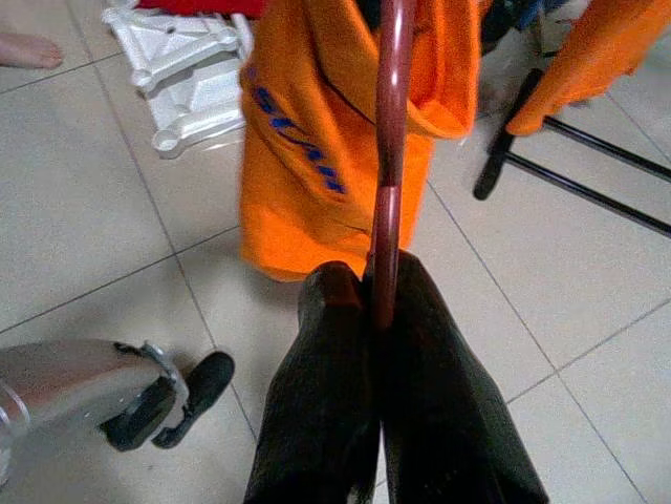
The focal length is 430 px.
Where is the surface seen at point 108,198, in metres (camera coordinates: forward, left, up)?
(0.887, 0.466, 0.104)

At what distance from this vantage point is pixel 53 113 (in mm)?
953

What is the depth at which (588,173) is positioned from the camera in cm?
88.6

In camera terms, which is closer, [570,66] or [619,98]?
[570,66]

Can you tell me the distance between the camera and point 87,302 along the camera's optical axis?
2.659 ft

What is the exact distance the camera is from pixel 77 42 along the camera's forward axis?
1024mm

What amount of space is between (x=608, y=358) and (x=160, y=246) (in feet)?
2.877

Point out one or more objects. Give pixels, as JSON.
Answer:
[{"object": "dark red hanger", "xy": [387, 159]}]

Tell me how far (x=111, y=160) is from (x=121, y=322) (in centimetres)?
36.1

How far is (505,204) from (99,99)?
930 mm

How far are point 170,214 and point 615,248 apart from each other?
904mm

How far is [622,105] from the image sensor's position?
3.102 ft

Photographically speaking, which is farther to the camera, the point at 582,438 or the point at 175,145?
the point at 175,145

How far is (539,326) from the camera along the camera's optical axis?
30.66 inches

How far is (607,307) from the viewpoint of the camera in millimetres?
792

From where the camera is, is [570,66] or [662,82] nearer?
[570,66]

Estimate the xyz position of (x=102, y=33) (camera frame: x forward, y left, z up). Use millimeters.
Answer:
(1034, 558, 527)

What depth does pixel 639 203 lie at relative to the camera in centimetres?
86.5
